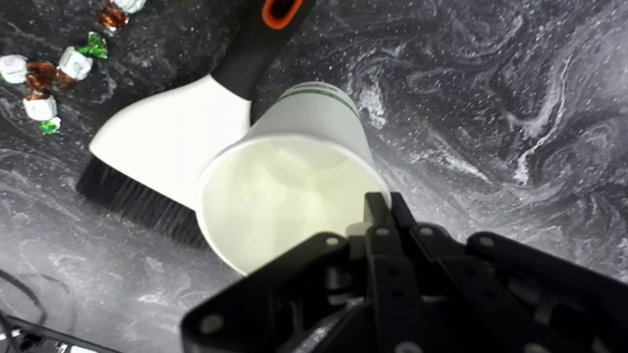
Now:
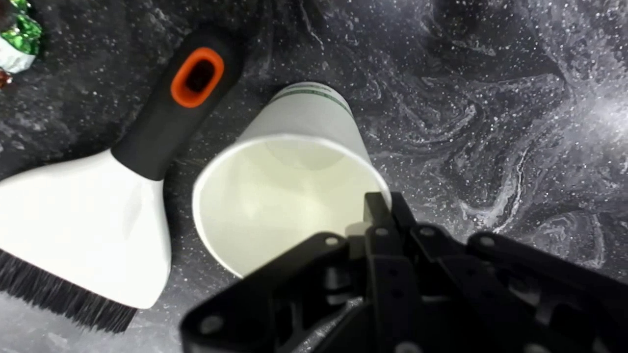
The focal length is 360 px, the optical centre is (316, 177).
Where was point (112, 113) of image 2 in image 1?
[205, 46]
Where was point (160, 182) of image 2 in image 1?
[249, 102]
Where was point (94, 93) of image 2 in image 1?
[191, 29]
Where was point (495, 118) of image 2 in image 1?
[542, 28]
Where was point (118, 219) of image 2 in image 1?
[215, 138]
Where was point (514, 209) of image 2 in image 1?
[560, 118]
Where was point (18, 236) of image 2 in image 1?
[134, 158]
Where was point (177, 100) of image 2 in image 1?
[266, 22]
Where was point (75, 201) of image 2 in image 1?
[180, 123]
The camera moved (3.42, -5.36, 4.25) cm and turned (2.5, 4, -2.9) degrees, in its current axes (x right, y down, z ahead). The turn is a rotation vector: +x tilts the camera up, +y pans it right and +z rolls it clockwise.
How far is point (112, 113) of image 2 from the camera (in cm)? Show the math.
In image 1: (205, 46)
Lens distortion: small
Corrected for the turn = (205, 46) rotated by (-2.5, -4, 2.9) degrees = (185, 55)
Parallax in x = 185 − 112 = 73 px
Pixels from centre = 185 − 316 = -131 px
Depth = (focal length × move right − pixels from centre × move ahead) ÷ parallax = (360 × 3.42 − (-131) × 4.25) ÷ 73 = (1231.2 − (-556.75)) ÷ 73 = 1787.95 ÷ 73 = 24.5 cm
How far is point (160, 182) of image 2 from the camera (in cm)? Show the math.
In image 1: (249, 102)
Lens distortion: small
Corrected for the turn = (249, 102) rotated by (-2.5, -4, 2.9) degrees = (227, 113)
Parallax in y = 113 − 182 = -69 px
Pixels from centre = 113 − 177 = -64 px
Depth = (focal length × move down − pixels from centre × move ahead) ÷ parallax = (360 × (-5.36) − (-64) × 4.25) ÷ (-69) = (-1929.6 − (-272)) ÷ (-69) = -1657.6 ÷ (-69) = 24.0 cm
